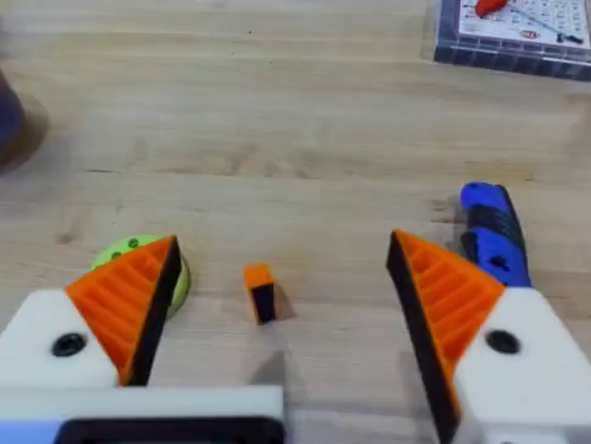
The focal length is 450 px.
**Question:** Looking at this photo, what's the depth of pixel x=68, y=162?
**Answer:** 48.9 cm.

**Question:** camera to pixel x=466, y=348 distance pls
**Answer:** 12.3 cm.

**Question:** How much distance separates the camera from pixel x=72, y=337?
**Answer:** 12.0 cm.

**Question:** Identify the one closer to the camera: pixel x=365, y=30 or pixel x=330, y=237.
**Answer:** Pixel x=330, y=237.

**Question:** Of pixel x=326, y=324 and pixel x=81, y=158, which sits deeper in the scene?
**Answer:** Pixel x=81, y=158.

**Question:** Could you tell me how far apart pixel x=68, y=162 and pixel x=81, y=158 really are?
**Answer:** 1.5 cm.

